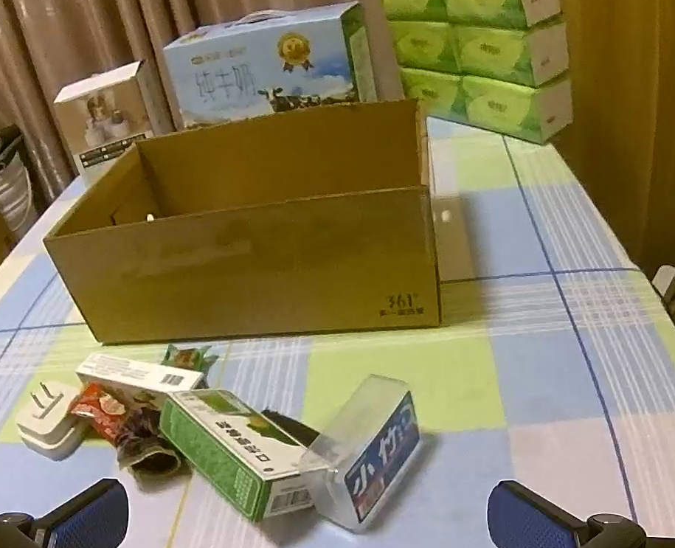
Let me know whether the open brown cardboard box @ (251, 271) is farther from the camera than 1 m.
no
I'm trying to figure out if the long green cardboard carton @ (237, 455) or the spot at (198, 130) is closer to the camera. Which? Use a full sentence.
Between the long green cardboard carton @ (237, 455) and the spot at (198, 130), the one that comes first in depth is the long green cardboard carton @ (237, 455).
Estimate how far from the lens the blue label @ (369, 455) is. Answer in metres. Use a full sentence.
In this image, the depth of the blue label @ (369, 455) is roughly 0.306 m.
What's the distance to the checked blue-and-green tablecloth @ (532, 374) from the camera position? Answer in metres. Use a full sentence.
Looking through the camera, the checked blue-and-green tablecloth @ (532, 374) is about 0.400 m away.
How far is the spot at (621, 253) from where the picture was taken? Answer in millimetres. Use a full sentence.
Along the camera's viewing axis, the spot at (621, 253) is 504 mm out.
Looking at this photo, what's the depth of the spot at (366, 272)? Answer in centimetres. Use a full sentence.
Seen from the camera, the spot at (366, 272) lies at a depth of 43.5 cm.
